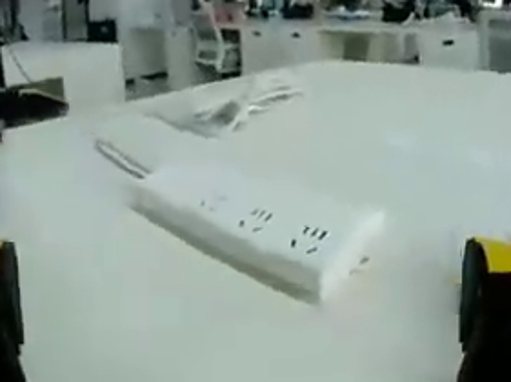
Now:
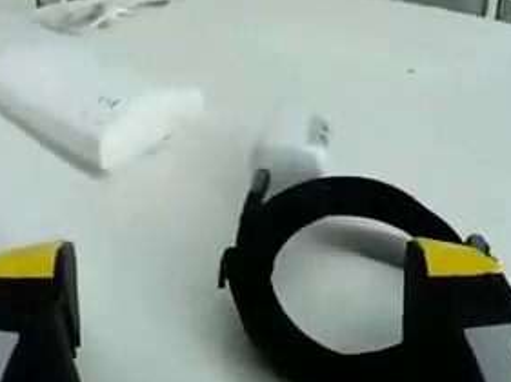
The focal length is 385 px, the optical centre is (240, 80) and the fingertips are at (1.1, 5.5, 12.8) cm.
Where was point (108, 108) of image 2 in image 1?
[317, 239]
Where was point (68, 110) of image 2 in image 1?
[272, 240]
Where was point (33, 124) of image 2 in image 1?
[224, 250]
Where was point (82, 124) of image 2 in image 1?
[296, 256]
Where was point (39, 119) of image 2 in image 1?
[235, 247]
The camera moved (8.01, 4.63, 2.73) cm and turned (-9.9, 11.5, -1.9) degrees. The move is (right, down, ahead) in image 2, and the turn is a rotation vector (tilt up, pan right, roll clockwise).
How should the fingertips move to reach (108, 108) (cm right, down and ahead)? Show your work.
Same point in image 1: (317, 239)
Lens distortion: too large to triangulate
Depth ~ 22.3 cm
Right of the camera ~ -8.0 cm
Down from the camera ~ 1.7 cm
From the fingertips = (right, down, depth) - fingertips = (-8.0, 1.7, 22.3) - (1.1, 5.5, 12.8) = (-9.1, -3.8, 9.5) cm
If I closed now, would that point be between the fingertips? no
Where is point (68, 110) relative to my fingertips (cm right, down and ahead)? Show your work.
Same point in image 1: (272, 240)
Lens distortion: too large to triangulate
Depth ~ 23.5 cm
Right of the camera ~ -11.4 cm
Down from the camera ~ 2.0 cm
From the fingertips = (right, down, depth) - fingertips = (-11.4, 2.0, 23.5) - (1.1, 5.5, 12.8) = (-12.5, -3.5, 10.7) cm
If I closed now, would that point be between the fingertips? no
